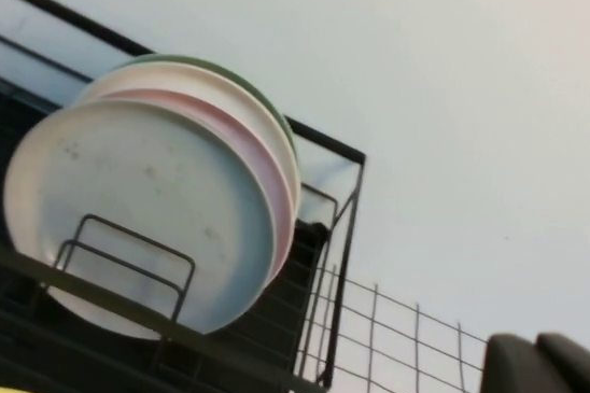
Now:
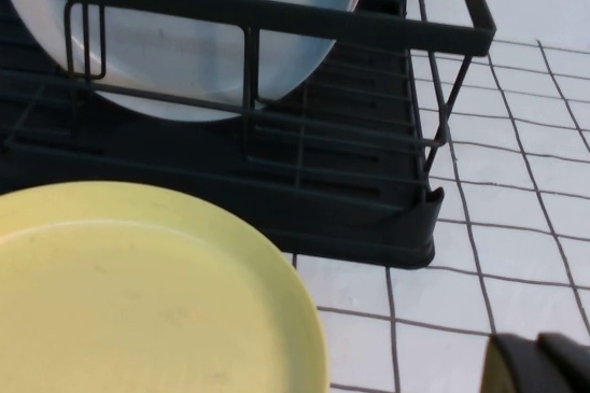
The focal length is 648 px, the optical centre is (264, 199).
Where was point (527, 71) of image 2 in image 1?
[398, 333]
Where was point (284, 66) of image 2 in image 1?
[199, 314]
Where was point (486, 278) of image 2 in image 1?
out of view
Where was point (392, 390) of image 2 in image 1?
out of view
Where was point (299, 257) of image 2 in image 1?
out of view
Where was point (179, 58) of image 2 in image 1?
[120, 283]
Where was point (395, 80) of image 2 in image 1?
[288, 326]
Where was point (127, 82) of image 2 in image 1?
hidden
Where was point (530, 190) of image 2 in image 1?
out of view
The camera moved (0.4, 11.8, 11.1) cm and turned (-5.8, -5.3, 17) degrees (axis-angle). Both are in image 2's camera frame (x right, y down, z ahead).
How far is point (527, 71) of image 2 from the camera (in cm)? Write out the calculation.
In image 1: (398, 333)
Lens distortion: small
Without the rotation = (398, 333) rotated by (5.8, 5.3, -17) degrees = (483, 215)
Disparity in y = 215 − 71 = 144 px
Pixels from centre = 215 − 199 = 16 px
Depth = (focal length × move down − pixels from centre × move ahead) ÷ disparity = (648 × 11.8 − 16 × 11.1) ÷ 144 = (7646.4 − 177.6) ÷ 144 = 7468.8 ÷ 144 = 51.9 cm
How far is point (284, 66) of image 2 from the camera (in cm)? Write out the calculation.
In image 1: (199, 314)
Lens distortion: small
Without the rotation = (199, 314) rotated by (5.8, 5.3, -17) degrees = (285, 253)
Disparity in y = 253 − 66 = 187 px
Pixels from centre = 253 − 199 = 54 px
Depth = (focal length × move down − pixels from centre × move ahead) ÷ disparity = (648 × 11.8 − 54 × 11.1) ÷ 187 = (7646.4 − 599.4) ÷ 187 = 7047 ÷ 187 = 37.7 cm
